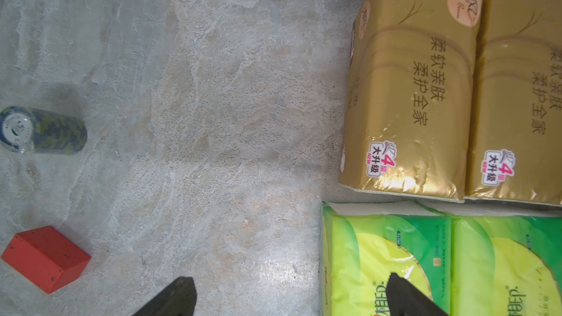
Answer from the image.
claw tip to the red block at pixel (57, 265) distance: 25 cm
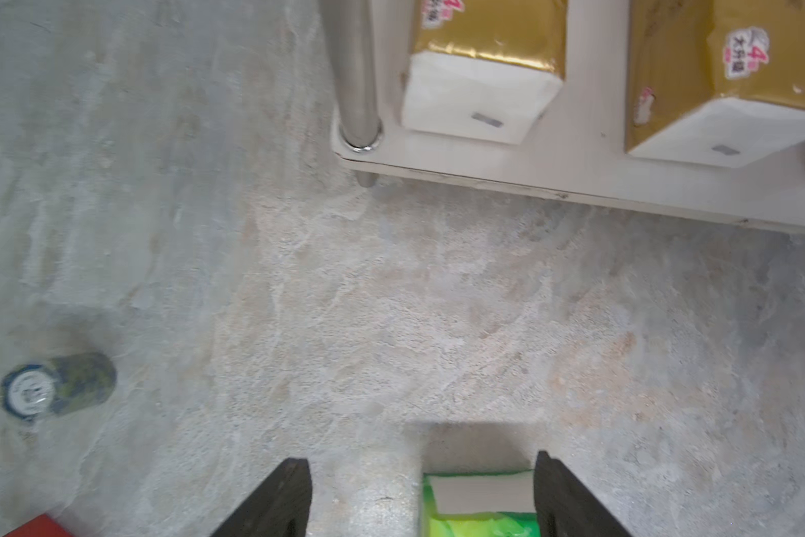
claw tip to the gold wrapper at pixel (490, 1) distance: 19 cm
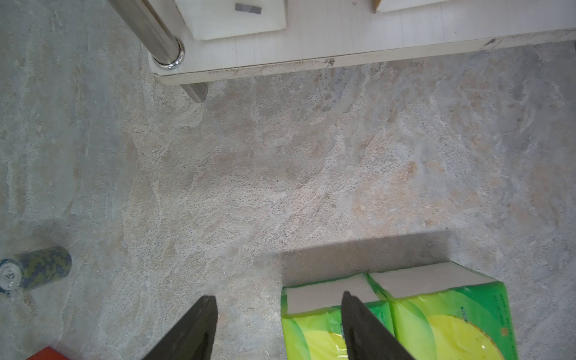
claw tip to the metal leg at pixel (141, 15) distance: 19 cm
